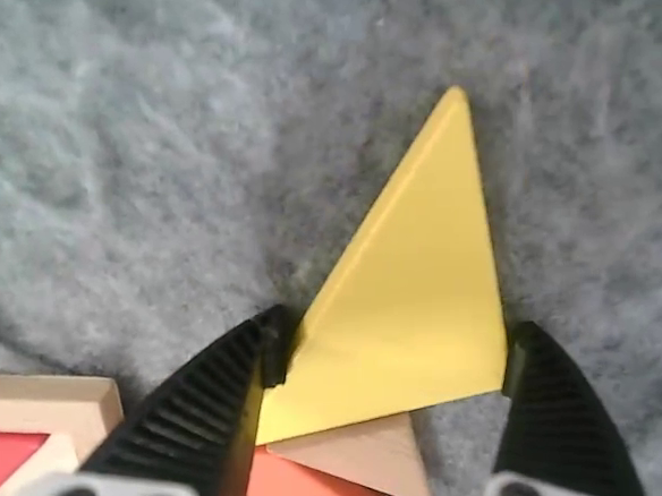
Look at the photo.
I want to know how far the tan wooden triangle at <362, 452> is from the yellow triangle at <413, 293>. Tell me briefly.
Best guess: 5.0 cm.
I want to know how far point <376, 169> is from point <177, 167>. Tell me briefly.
Best guess: 4.1 cm.
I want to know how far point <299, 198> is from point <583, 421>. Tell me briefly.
Best guess: 6.6 cm.
